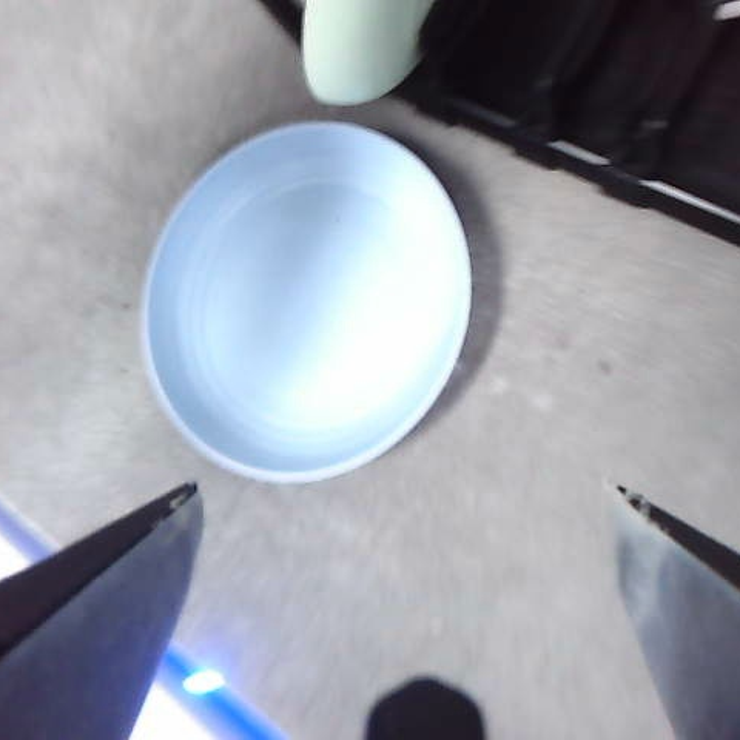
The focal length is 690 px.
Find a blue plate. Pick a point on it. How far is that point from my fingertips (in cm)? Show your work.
Where the fingertips would meet: pixel (415, 502), depth: about 13.4 cm
Blue plate: pixel (309, 301), depth: about 40.8 cm
Forward = object depth - fingertip depth = 40.8 - 13.4 = 27.4 cm
Right of the fingertips: about -6.3 cm
Down from the fingertips: about -6.5 cm
Distance = sqrt(forward^2 + right^2 + down^2) = sqrt(27.4^2 + (-6.3)^2 + (-6.5)^2) = 28.9 cm
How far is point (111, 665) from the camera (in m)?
0.097
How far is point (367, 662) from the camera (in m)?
0.367
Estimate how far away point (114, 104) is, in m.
0.478
